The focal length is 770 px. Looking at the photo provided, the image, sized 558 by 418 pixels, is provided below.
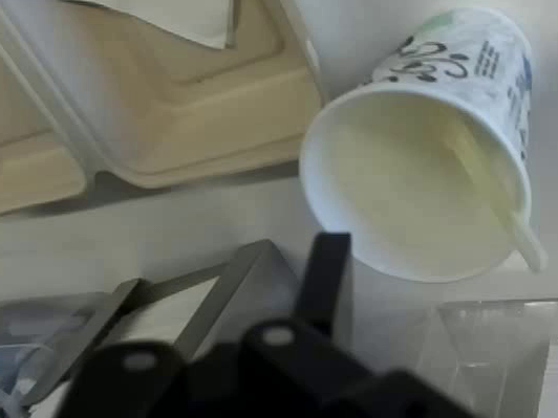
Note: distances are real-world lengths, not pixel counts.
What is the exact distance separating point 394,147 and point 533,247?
0.253 feet

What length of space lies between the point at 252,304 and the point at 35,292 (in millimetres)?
227

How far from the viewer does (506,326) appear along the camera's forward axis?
1.493 feet

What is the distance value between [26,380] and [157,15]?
10.36 inches

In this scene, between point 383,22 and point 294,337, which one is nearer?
point 294,337

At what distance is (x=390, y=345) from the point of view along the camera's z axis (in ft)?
1.657

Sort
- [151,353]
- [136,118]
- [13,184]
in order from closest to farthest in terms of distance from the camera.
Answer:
[151,353] < [136,118] < [13,184]

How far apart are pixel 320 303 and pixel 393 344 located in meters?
0.387

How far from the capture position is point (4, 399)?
0.489 meters

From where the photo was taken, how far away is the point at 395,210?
0.317m

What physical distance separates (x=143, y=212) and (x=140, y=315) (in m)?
0.072

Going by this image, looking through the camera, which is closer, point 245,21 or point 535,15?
point 535,15

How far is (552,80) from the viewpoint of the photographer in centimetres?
35.0

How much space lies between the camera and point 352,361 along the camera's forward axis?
10.8 centimetres

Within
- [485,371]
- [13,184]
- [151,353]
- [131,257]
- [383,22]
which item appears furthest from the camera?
[131,257]

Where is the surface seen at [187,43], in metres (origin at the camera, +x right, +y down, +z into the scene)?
(-0.047, -0.088, 0.419)

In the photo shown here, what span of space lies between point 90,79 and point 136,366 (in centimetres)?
34.3

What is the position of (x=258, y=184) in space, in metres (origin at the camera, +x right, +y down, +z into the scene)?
(-0.011, -0.015, 0.469)

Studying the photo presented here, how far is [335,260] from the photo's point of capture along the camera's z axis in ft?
0.471

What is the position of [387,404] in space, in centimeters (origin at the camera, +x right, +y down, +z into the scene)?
(1.3, 2.4, 9.2)

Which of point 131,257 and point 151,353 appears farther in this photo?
point 131,257

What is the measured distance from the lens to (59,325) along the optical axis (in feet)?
1.875

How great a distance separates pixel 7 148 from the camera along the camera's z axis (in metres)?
0.527
